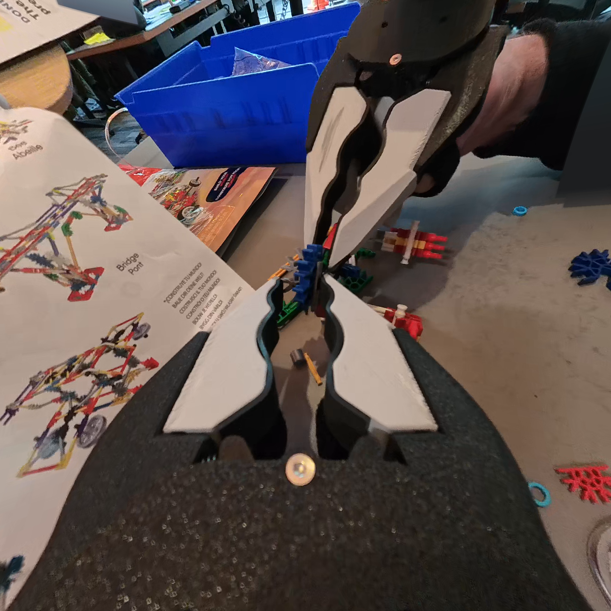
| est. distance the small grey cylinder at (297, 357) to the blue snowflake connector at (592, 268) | 0.22 metres |
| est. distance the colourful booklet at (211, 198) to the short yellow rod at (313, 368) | 0.25 metres |
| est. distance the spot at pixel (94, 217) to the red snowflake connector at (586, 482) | 0.25 metres |
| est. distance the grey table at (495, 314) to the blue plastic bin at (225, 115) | 0.36 metres |
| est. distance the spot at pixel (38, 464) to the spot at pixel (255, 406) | 0.07 metres |
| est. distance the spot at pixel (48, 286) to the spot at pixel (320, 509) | 0.11 metres |
